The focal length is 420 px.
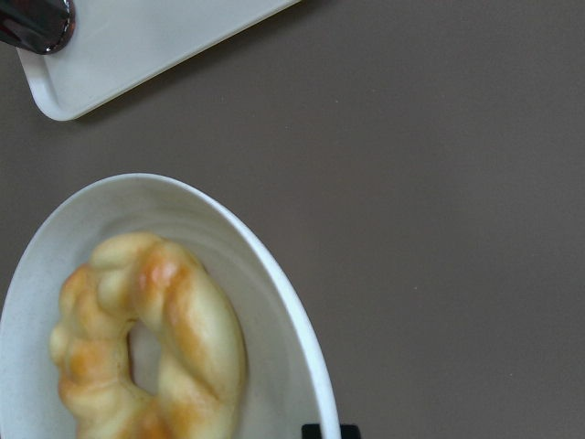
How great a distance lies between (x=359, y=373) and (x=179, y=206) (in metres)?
0.216

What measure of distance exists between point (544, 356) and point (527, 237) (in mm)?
82

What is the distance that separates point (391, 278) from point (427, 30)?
0.571 feet

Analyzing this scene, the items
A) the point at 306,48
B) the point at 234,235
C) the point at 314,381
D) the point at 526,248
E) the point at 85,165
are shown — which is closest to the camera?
the point at 314,381

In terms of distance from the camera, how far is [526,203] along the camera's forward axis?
27.8cm

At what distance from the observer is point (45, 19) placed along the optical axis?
13.55 inches

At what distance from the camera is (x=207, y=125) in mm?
344

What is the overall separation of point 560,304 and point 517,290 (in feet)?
0.089

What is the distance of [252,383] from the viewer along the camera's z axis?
0.178 m

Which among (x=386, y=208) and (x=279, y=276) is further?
(x=386, y=208)

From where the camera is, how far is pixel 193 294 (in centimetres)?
17.4

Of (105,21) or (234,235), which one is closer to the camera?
(234,235)

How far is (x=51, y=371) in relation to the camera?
0.702ft

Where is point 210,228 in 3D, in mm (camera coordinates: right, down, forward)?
(-35, 4, 180)

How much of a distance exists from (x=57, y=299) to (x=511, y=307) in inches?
11.04

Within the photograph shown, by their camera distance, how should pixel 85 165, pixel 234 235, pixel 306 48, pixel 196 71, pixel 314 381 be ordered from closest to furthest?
pixel 314 381, pixel 234 235, pixel 306 48, pixel 196 71, pixel 85 165

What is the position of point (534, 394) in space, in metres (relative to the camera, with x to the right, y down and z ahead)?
(0.166, 0.122, 0.291)

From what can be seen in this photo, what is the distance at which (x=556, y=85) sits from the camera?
26.5 centimetres

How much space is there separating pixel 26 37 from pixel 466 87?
342 mm

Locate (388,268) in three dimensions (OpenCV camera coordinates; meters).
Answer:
(0.070, 0.037, 0.311)

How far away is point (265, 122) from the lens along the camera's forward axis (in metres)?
0.328

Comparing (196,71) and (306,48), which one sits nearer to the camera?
(306,48)

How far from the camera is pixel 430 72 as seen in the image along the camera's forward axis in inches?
11.32
